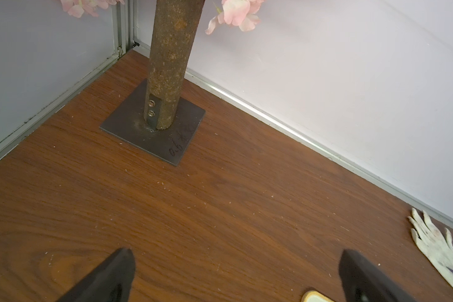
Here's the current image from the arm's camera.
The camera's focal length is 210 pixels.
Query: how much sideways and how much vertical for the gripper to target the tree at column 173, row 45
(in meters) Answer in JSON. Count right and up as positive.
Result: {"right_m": -0.079, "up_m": 0.061}
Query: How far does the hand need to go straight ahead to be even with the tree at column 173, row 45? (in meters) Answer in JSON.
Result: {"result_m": 0.218}
